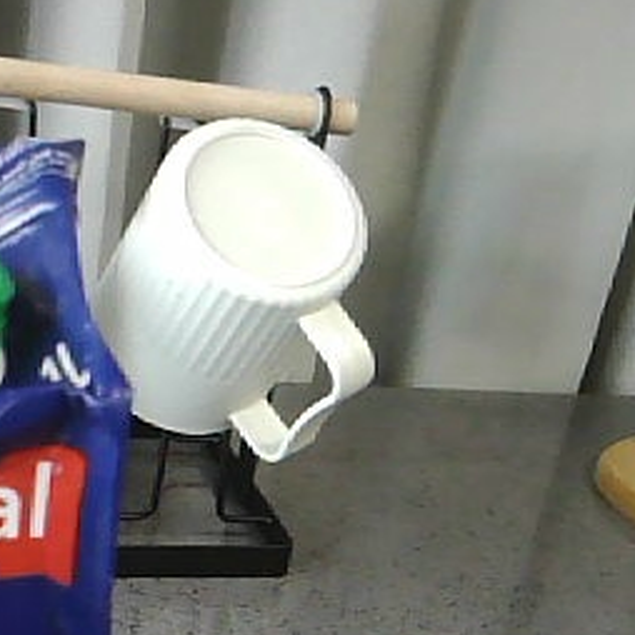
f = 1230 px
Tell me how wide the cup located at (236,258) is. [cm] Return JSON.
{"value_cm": 9.2}
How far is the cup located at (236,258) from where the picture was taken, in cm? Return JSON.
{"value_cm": 40.0}
